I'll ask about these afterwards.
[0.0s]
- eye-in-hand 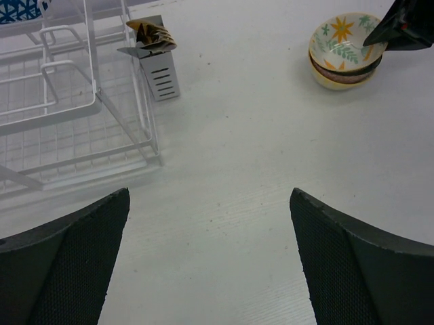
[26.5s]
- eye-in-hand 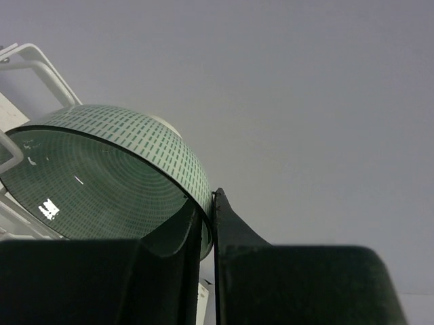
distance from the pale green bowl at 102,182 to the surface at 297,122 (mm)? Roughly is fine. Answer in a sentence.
The surface at 297,122 lies at a distance from the pale green bowl at 102,182 of about 231 millimeters.
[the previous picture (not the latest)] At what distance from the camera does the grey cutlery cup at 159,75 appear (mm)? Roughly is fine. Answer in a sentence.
The distance between the camera and the grey cutlery cup at 159,75 comes out to 417 millimeters.
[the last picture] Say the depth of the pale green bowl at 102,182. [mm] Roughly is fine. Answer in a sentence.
Seen from the camera, the pale green bowl at 102,182 lies at a depth of 177 millimeters.
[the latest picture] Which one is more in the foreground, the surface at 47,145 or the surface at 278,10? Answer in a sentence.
Between the surface at 47,145 and the surface at 278,10, the one that comes first in depth is the surface at 47,145.
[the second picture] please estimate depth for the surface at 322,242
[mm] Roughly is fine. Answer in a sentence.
The scene depth at the surface at 322,242 is 536 millimeters.
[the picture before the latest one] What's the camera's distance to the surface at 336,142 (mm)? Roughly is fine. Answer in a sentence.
The range from the camera to the surface at 336,142 is 467 millimeters.
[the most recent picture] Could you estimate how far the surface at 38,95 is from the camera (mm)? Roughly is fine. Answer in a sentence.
By my estimate, the surface at 38,95 is 355 millimeters from the camera.
